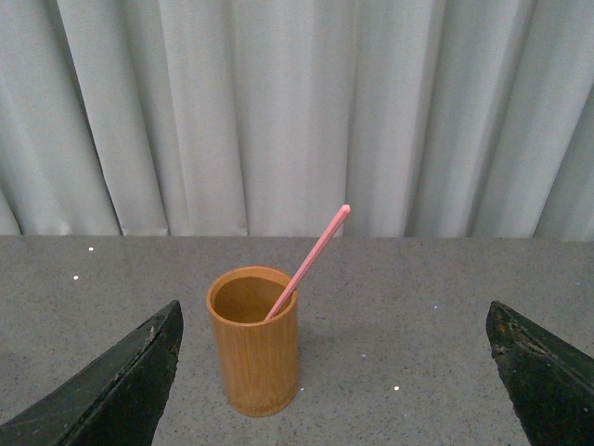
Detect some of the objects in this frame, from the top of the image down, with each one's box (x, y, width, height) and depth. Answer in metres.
1. gray curtain: [0, 0, 594, 240]; 0.583 m
2. pink stick: [265, 204, 86, 117]; 0.294 m
3. orange cup: [206, 266, 93, 150]; 0.321 m

